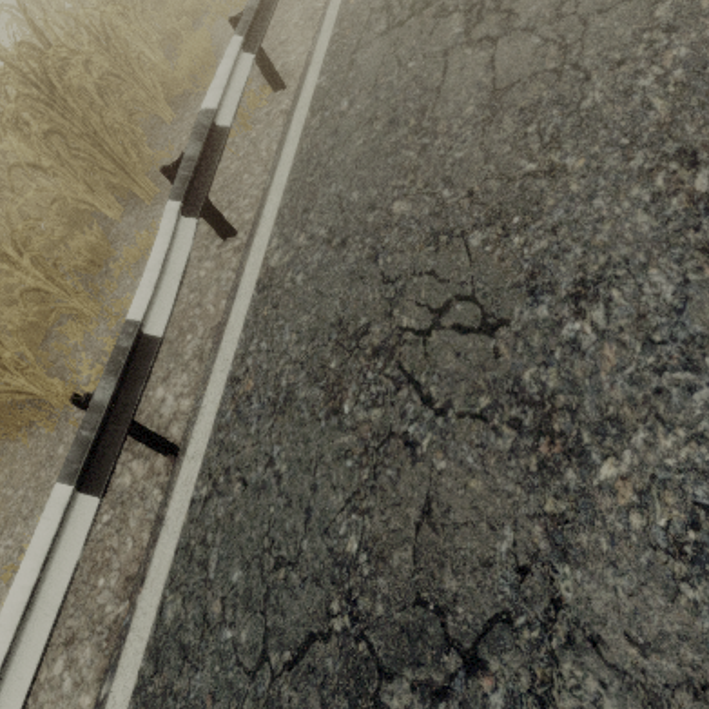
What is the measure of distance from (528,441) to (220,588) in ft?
5.78

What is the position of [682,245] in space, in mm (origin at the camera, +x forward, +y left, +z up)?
(2964, -1593, 557)

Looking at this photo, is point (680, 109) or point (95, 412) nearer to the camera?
point (95, 412)

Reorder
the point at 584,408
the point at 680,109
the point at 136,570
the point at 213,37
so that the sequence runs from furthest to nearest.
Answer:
the point at 213,37 > the point at 136,570 > the point at 680,109 > the point at 584,408

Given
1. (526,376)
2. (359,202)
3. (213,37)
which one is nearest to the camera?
(526,376)

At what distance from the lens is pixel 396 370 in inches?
132

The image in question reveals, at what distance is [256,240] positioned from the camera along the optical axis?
454 centimetres

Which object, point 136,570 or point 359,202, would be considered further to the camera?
point 359,202

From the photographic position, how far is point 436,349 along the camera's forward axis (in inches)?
130

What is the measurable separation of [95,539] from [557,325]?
323cm

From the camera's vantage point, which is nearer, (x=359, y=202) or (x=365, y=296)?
(x=365, y=296)

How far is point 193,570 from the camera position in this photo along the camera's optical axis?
336cm

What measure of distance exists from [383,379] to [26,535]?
2949 millimetres

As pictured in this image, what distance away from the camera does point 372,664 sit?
2.72 metres

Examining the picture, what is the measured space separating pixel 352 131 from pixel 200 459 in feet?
9.30

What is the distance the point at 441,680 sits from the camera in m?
2.58

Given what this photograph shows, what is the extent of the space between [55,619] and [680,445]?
2911 mm

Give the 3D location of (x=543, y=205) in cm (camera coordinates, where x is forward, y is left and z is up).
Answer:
(342, -109, 89)

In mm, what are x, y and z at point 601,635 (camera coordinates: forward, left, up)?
(2425, -890, -1006)

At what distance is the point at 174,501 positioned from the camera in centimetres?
365

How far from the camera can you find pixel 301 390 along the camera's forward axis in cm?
359

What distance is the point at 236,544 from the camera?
3.30 m

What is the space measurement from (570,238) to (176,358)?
9.58ft
